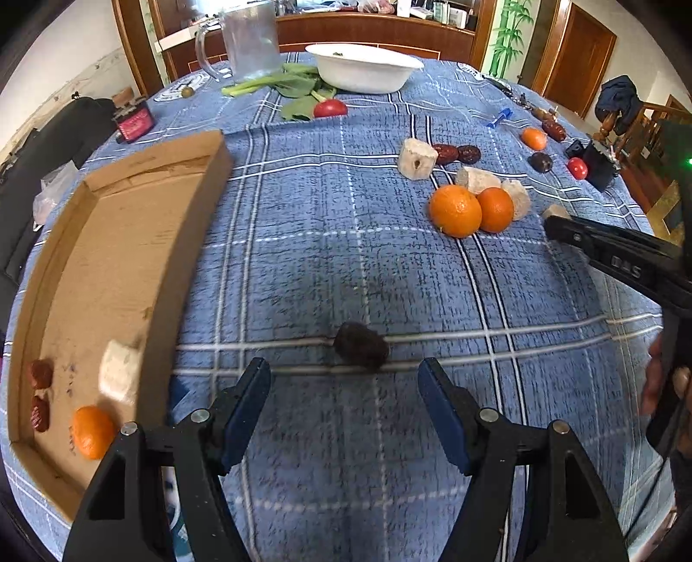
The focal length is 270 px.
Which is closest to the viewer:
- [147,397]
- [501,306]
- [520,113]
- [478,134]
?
[147,397]

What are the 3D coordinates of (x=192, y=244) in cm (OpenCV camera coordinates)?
(-9.6, -2.9, 14.6)

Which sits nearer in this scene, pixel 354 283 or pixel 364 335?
pixel 364 335

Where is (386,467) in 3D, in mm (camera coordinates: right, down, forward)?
(20, 85, 107)

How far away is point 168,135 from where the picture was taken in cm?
24.6

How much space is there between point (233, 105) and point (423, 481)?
421 millimetres

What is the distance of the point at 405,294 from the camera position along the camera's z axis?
0.149m

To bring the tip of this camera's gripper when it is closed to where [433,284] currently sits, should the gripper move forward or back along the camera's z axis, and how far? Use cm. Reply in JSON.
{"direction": "forward", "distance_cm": 2.1}

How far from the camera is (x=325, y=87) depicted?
26.8cm

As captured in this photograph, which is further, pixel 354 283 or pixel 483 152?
pixel 483 152

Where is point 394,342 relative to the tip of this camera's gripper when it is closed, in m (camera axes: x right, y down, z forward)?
(0.026, -0.008, 0.006)

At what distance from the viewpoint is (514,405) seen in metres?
0.118

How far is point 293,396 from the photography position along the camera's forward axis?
0.404 feet

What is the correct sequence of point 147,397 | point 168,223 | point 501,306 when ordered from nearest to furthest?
point 147,397 < point 501,306 < point 168,223

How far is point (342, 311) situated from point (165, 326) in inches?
3.87

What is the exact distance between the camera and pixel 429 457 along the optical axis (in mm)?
109

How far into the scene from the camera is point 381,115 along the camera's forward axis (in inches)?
8.43

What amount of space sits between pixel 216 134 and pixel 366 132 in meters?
0.137

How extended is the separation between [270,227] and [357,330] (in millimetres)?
96

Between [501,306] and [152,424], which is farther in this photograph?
[501,306]

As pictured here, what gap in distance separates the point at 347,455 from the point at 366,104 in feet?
1.073

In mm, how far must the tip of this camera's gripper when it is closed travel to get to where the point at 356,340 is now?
15

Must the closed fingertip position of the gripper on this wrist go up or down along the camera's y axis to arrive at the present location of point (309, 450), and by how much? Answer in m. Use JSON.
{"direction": "down", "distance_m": 0.042}

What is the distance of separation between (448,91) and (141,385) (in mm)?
470

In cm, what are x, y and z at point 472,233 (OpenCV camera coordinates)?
(8.5, -3.8, 15.8)

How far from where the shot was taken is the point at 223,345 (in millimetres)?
134

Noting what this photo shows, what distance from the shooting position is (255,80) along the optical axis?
0.278 meters
